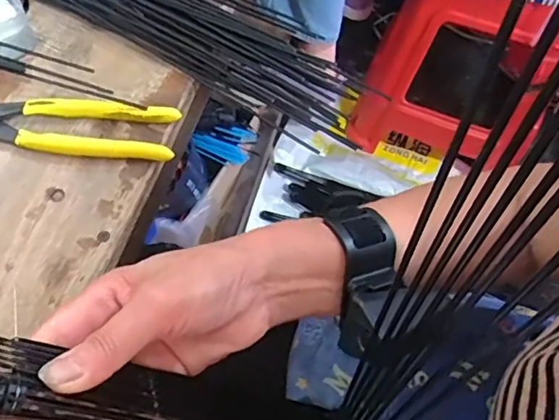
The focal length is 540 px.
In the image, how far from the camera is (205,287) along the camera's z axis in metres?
0.261

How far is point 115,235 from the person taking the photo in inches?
14.41

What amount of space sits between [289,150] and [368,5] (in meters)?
0.425

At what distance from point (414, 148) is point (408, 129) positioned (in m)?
0.104

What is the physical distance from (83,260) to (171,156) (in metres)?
0.097

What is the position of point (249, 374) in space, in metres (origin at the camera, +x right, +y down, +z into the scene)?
(-0.028, 0.151, 0.499)

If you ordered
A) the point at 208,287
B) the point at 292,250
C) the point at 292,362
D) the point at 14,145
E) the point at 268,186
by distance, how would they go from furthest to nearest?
1. the point at 268,186
2. the point at 292,362
3. the point at 14,145
4. the point at 292,250
5. the point at 208,287

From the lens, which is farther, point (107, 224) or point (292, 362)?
point (292, 362)

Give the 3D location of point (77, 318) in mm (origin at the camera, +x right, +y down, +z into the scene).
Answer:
(-98, 53, 257)

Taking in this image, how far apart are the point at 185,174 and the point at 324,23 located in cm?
43.2

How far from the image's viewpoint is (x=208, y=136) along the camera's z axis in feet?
3.368

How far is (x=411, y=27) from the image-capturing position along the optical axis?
114.3 cm

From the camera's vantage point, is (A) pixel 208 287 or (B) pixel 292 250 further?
(B) pixel 292 250

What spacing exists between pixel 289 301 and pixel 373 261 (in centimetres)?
5.5

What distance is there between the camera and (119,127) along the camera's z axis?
412 millimetres

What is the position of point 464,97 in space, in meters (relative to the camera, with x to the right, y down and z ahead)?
(0.521, -0.318, 1.543)

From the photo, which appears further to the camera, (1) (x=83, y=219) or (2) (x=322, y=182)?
(2) (x=322, y=182)

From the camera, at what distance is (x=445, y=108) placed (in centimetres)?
161.0

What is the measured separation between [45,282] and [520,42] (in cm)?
93.9

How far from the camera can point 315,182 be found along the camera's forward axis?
1280 millimetres

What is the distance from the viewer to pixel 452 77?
1467mm

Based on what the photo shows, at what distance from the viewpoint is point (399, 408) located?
0.402 meters

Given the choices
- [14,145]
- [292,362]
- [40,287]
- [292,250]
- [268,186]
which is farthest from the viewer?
[268,186]
